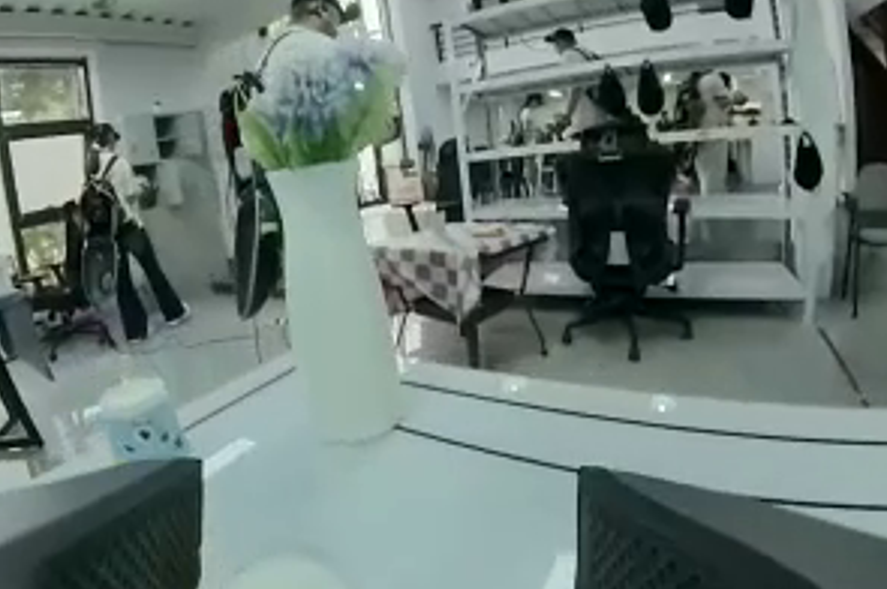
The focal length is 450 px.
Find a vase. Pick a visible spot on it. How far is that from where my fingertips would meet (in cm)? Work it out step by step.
Where the fingertips would meet: pixel (360, 461), depth ≈ 10.7 cm
Vase: pixel (338, 317), depth ≈ 37.1 cm
Ahead = object depth - fingertip depth = 37.1 - 10.7 = 26.4 cm
Right of the fingertips ≈ -3.5 cm
Down from the fingertips ≈ 0.4 cm
Total distance = √(ahead² + right² + down²) = √(26.4² + (-3.5)² + 0.4²) = 26.6 cm
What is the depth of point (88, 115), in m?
4.086
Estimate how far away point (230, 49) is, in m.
5.243
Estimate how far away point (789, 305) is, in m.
2.120
